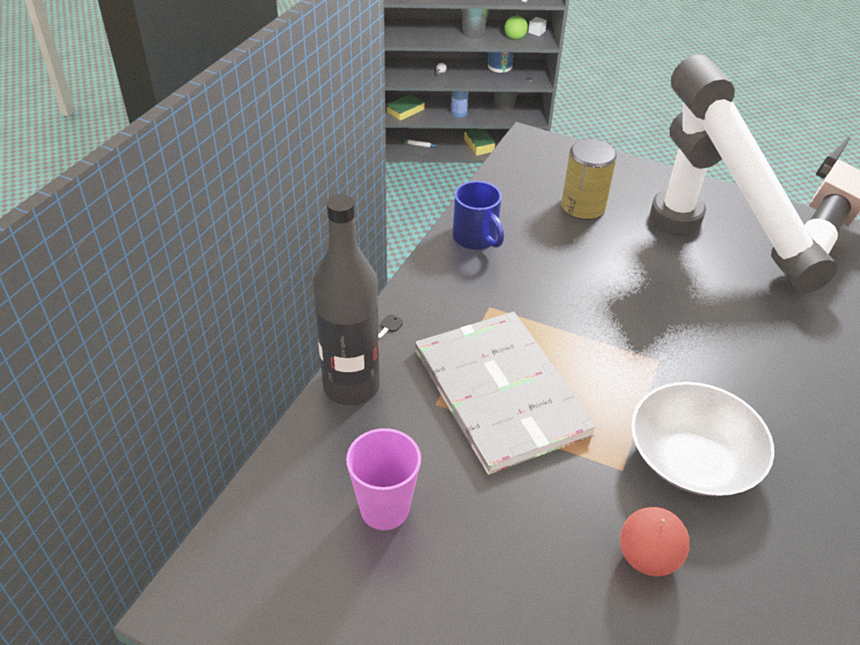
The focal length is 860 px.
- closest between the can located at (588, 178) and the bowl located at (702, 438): The bowl
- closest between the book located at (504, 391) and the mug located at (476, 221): The book
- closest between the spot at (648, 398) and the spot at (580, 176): The spot at (648, 398)
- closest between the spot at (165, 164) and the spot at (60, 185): The spot at (60, 185)
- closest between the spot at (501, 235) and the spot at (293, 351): The spot at (501, 235)
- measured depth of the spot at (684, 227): 1.4 metres
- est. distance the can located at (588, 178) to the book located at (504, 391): 0.4 metres
